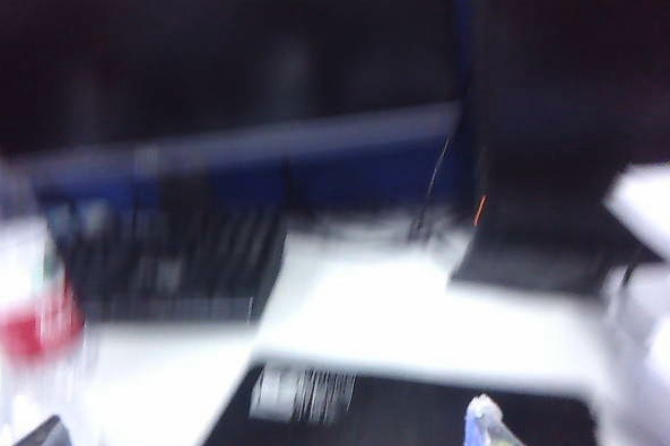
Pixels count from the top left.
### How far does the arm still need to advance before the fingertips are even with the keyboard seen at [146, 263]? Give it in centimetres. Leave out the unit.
34.3

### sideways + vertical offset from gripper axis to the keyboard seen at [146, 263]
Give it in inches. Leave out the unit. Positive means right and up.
(-6.4, -8.5)

